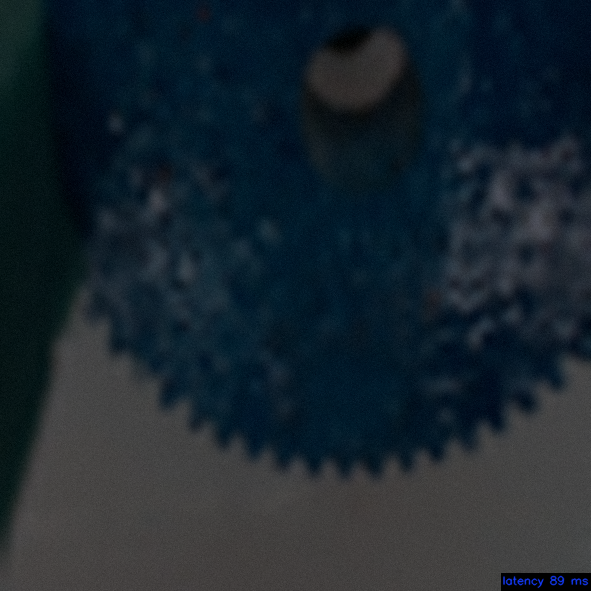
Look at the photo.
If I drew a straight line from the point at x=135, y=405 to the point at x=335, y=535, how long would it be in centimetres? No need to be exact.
11

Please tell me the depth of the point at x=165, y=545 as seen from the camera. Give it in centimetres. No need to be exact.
35

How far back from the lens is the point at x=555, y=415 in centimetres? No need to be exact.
32

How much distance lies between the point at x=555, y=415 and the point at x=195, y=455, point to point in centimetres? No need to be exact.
16

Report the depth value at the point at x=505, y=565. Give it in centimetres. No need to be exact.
35

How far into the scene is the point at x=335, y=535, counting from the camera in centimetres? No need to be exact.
34

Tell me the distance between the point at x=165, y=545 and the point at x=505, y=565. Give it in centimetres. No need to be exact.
16

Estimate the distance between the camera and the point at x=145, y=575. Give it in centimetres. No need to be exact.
36

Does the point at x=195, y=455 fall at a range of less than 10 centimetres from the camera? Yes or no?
no

